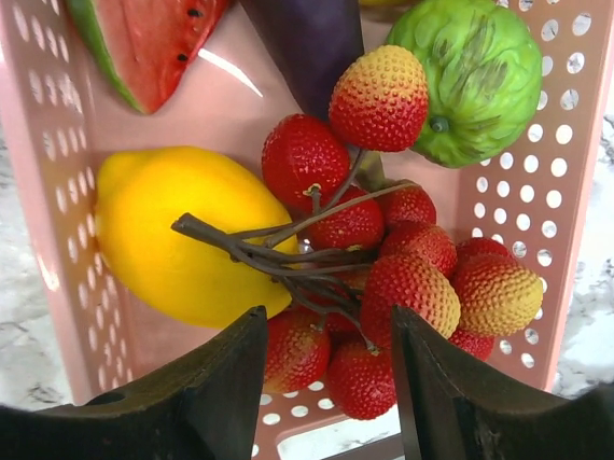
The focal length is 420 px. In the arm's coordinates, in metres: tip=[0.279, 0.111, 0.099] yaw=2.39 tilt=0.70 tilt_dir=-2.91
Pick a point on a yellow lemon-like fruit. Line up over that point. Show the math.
Yellow lemon-like fruit: pixel (187, 279)
Spot straight below the gripper: (309, 294)
Gap right in the image ≈ -0.044 m
Gap up in the image ≈ 0.014 m
Image right, in the arm's axes = (cos(yaw), sin(yaw)) = (cos(2.39), sin(2.39)) = (-0.731, 0.683)
Image up, in the arm's axes = (-sin(yaw), cos(yaw)) = (-0.683, -0.731)
Move = gap right × image right + gap up × image up = -0.044 × (-0.731, 0.683) + 0.014 × (-0.683, -0.731) = (0.023, -0.040) m
Goal = tip + move = (0.279, 0.111) + (0.023, -0.040) = (0.302, 0.071) m
Length of the move = √(0.023² + (-0.040)²) = 0.046 m
Lined up to begin with (within 0.02 m)? 0.046 ≥ 0.02, so no
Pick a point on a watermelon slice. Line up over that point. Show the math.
Watermelon slice: pixel (142, 42)
Spot straight below the gripper: (309, 294)
Gap right in the image ≈ -0.048 m
Gap up in the image ≈ 0.096 m
Image right, in the arm's axes = (cos(yaw), sin(yaw)) = (cos(2.39), sin(2.39)) = (-0.731, 0.683)
Image up, in the arm's axes = (-sin(yaw), cos(yaw)) = (-0.683, -0.731)
Move = gap right × image right + gap up × image up = -0.048 × (-0.731, 0.683) + 0.096 × (-0.683, -0.731) = (-0.030, -0.103) m
Goal = tip + move = (0.279, 0.111) + (-0.030, -0.103) = (0.249, 0.008) m
Length of the move = √((-0.030)² + (-0.103)²) = 0.107 m
Lined up to begin with (within 0.02 m)? 0.107 ≥ 0.02, so no
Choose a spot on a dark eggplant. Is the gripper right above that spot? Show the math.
Dark eggplant: pixel (312, 38)
Spot straight below the gripper: (309, 294)
Gap right in the image ≈ 0.010 m
Gap up in the image ≈ 0.095 m
Image right, in the arm's axes = (cos(yaw), sin(yaw)) = (cos(2.39), sin(2.39)) = (-0.731, 0.683)
Image up, in the arm's axes = (-sin(yaw), cos(yaw)) = (-0.683, -0.731)
Move = gap right × image right + gap up × image up = 0.010 × (-0.731, 0.683) + 0.095 × (-0.683, -0.731) = (-0.072, -0.063) m
Goal = tip + move = (0.279, 0.111) + (-0.072, -0.063) = (0.207, 0.048) m
Length of the move = √((-0.072)² + (-0.063)²) = 0.096 m
Lined up (within 0.02 m)? 0.096 ≥ 0.02, so no
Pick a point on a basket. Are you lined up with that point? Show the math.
Basket: pixel (522, 198)
Spot straight below the gripper: (309, 294)
Gap right in the image ≈ 0.120 m
Gap up in the image ≈ 0.028 m
Image right, in the arm's axes = (cos(yaw), sin(yaw)) = (cos(2.39), sin(2.39)) = (-0.731, 0.683)
Image up, in the arm's axes = (-sin(yaw), cos(yaw)) = (-0.683, -0.731)
Move = gap right × image right + gap up × image up = 0.120 × (-0.731, 0.683) + 0.028 × (-0.683, -0.731) = (-0.107, 0.061) m
Goal = tip + move = (0.279, 0.111) + (-0.107, 0.061) = (0.172, 0.172) m
Length of the move = √((-0.107)² + 0.061²) = 0.123 m
Lined up (within 0.02 m)? 0.123 ≥ 0.02, so no
